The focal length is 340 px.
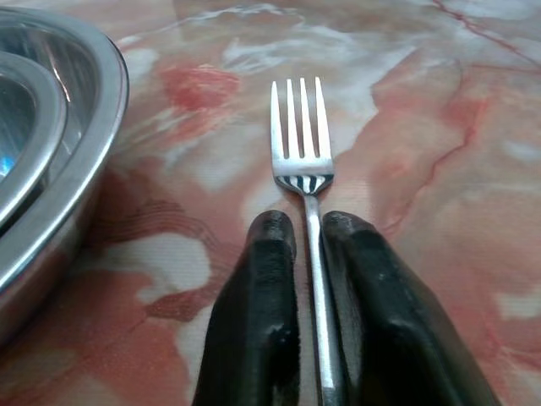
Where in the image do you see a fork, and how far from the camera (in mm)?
(303, 168), 129 mm

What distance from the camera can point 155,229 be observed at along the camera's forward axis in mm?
117

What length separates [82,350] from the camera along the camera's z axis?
9.0 cm

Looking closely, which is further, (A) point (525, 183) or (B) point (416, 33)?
(B) point (416, 33)

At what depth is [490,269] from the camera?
0.100 m

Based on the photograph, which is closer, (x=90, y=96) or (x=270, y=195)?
(x=90, y=96)

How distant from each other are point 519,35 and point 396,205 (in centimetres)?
16.6

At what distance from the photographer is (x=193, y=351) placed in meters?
0.089

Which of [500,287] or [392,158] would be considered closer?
[500,287]

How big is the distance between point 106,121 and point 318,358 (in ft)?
0.260

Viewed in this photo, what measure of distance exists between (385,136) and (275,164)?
1.92 inches

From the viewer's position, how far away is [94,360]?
8.9 cm

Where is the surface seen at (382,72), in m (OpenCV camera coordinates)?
(0.059, -0.067, 0.180)

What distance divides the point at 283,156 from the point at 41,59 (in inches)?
3.57

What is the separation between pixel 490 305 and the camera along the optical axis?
0.093m

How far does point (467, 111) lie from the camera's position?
153mm

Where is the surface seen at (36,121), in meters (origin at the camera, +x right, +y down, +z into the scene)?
(-0.062, -0.021, 0.092)

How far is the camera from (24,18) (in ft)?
0.408
